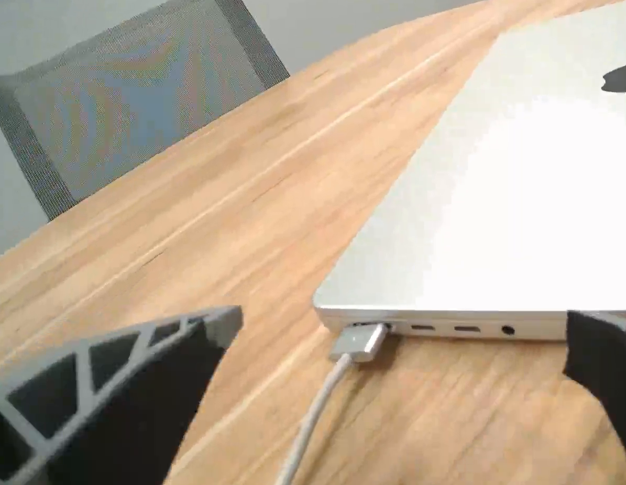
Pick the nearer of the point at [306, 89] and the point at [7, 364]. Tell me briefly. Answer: Looks like the point at [7, 364].
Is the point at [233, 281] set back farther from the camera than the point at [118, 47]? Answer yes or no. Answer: no
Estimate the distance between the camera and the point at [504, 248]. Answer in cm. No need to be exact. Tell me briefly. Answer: Roughly 16 centimeters.
